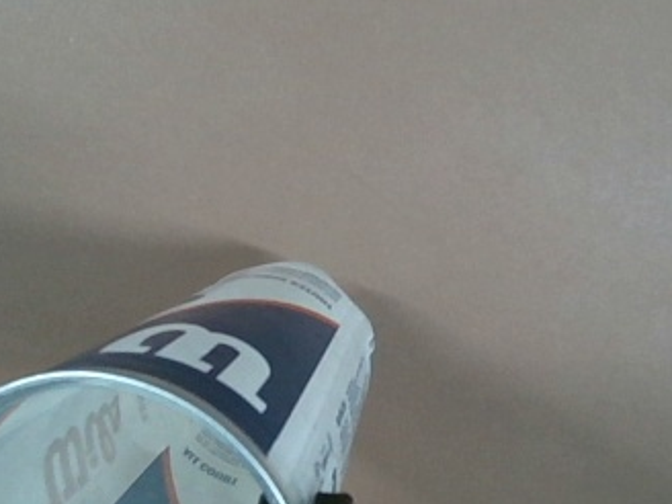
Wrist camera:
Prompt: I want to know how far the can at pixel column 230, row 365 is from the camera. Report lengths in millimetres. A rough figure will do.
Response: 165 millimeters

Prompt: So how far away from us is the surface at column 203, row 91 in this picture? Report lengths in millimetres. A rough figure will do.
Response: 366 millimeters

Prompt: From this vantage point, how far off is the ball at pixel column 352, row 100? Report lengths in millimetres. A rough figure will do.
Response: not in this picture

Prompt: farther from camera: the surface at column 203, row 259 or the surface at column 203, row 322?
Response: the surface at column 203, row 259

